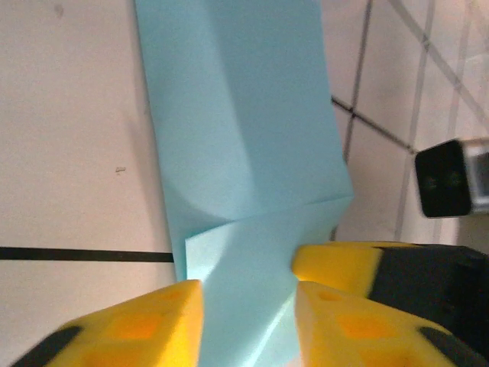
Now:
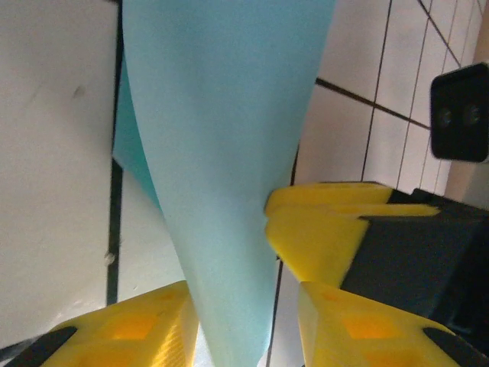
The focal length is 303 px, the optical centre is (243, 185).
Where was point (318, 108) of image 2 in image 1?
[361, 140]
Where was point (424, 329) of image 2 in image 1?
on the gripper
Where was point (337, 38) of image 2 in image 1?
[377, 89]
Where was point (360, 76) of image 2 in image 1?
[397, 122]
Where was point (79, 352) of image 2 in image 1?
on the gripper
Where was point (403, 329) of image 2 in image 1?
on the gripper
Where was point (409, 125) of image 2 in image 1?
hidden
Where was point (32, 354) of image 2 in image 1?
on the gripper
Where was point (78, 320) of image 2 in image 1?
on the gripper
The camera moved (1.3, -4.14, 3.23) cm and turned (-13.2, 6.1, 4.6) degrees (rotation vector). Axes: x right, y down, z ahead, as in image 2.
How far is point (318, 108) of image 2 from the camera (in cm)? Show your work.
In image 1: (361, 140)
Lens distortion: small
With the camera's turn undone = (361, 140) rotated by (13.2, -6.1, -4.6) degrees = (325, 59)
Disparity in y = 59 - 108 = -49 px
Pixels from centre = 59 - 185 = -126 px
Depth = (focal length × move down - pixels from centre × move ahead) / disparity = (303 × (-4.14) - (-126) × 3.23) / (-49) = (-1254.42 - (-406.98)) / (-49) = -847.44 / (-49) = 17.3 cm
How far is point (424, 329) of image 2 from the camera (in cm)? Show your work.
In image 1: it moves with the camera, so can't triangulate
Depth ≈ 6.3 cm
